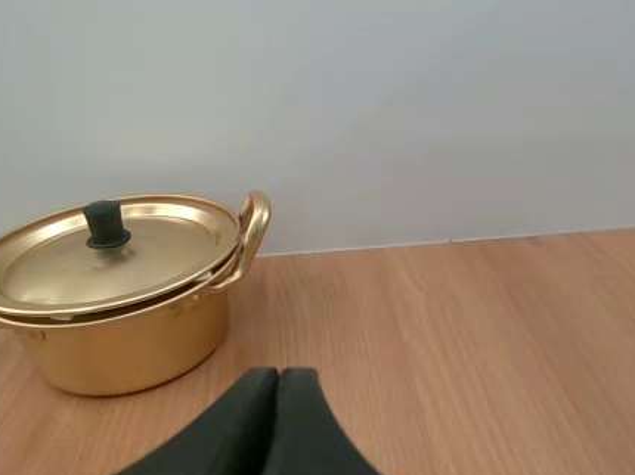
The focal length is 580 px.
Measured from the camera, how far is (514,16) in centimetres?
42.6

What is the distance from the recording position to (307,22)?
1.397ft

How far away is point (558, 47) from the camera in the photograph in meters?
0.437

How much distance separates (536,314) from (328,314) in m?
0.147

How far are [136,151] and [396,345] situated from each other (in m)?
0.260

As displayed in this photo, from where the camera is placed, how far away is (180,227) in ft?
1.325

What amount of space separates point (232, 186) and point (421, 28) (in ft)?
0.642

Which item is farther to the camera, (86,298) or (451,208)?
(451,208)

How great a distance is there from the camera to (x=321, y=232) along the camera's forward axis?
1.655 feet

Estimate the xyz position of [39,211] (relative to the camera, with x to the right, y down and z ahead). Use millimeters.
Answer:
(-233, -22, 492)

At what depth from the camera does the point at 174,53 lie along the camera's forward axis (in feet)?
1.426

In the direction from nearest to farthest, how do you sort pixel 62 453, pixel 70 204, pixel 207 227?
pixel 62 453 < pixel 207 227 < pixel 70 204

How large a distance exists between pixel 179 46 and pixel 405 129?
0.185 meters

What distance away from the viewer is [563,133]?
0.468 metres

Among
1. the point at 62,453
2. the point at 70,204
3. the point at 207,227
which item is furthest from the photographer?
the point at 70,204

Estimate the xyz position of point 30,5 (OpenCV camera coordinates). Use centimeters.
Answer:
(-20.3, -16.5, 41.6)

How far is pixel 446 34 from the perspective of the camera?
1.415 ft

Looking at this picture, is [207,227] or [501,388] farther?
[207,227]

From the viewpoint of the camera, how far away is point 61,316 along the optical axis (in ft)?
1.003

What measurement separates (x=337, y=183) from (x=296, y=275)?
8.4 centimetres

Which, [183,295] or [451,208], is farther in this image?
[451,208]

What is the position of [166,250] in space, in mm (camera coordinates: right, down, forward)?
(-96, 8, 370)

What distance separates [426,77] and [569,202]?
0.571 feet
